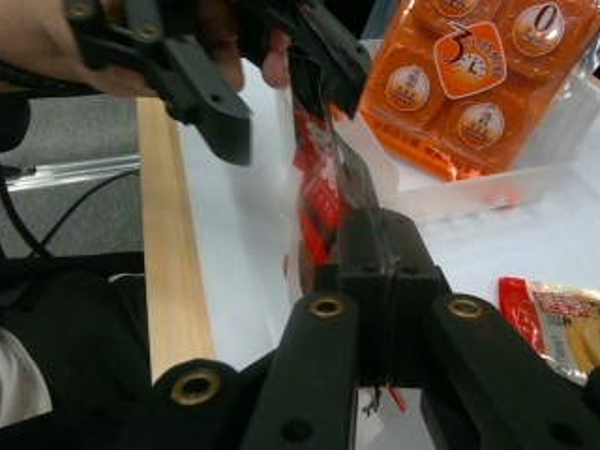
distance from camera to the point at (111, 312)? Spell it out.
Thirty-two centimetres
distance from camera to the point at (471, 188)? Spell it out.
Twenty-nine centimetres
distance from camera to the point at (460, 203)? Spell it out.
Thirty-one centimetres
distance from camera to the point at (364, 250)? Spell it out.
Nine centimetres
distance from camera to the point at (105, 38)? Spell it out.
Fourteen centimetres
distance from camera to the point at (362, 199)? Spell it out.
Fourteen centimetres
